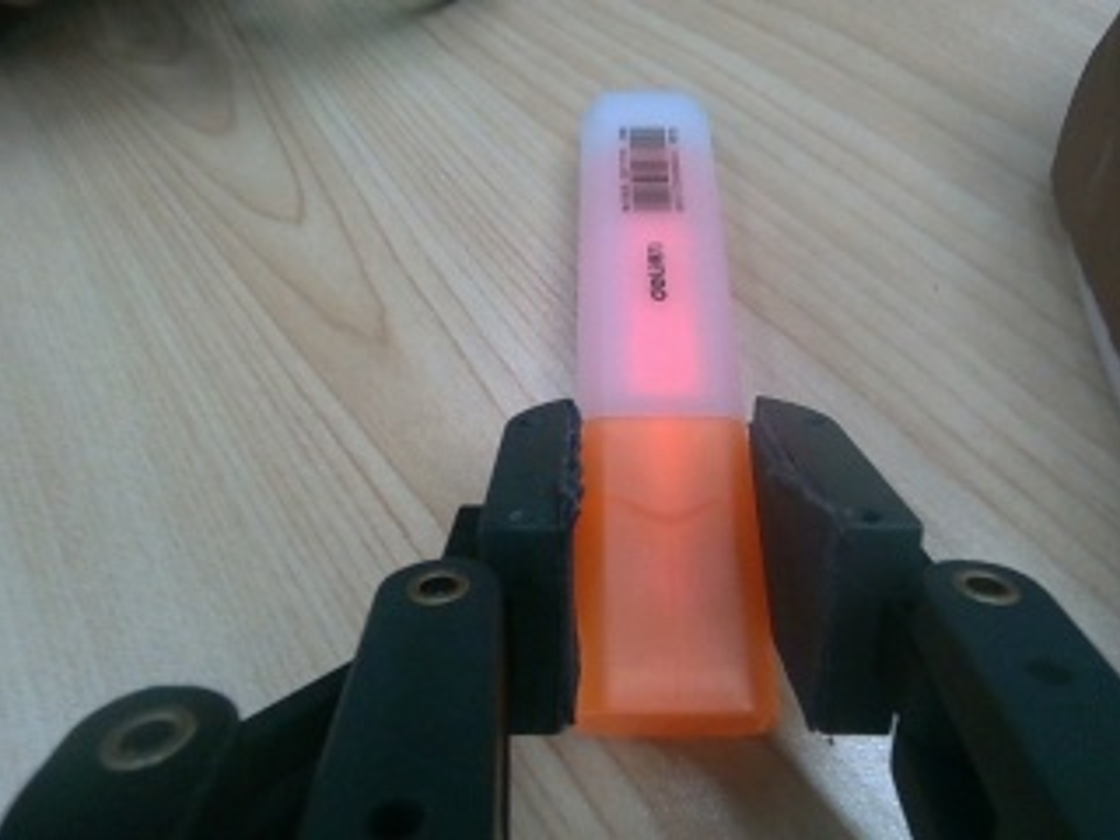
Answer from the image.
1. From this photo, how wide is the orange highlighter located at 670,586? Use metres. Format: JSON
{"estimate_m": 0.020}
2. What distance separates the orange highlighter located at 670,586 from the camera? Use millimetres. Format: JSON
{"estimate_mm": 85}
